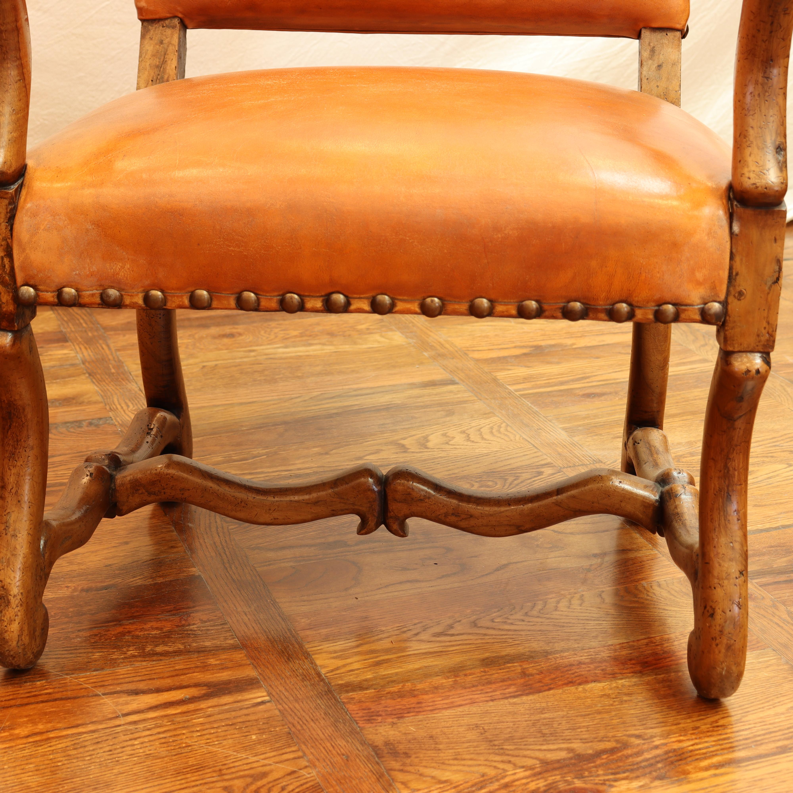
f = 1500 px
depth of the orange leather seat cushion at [380, 190]
Report lengths in m.
1.20 m
Give the true size of the orange leather seat cushion at [380, 190] along its longest axis. Report lengths in m.
0.56 m
longest dimension the chair leg foot at [724, 525]
Report lengths in m.
0.30 m
what is distance of the chair leg foot at [724, 525] to the camera
Report lengths in m.
1.32 m
Please determine how far apart the orange leather seat cushion at [380, 190] and the chair leg foot at [724, 525] are. Report lengths in m.
0.43 m
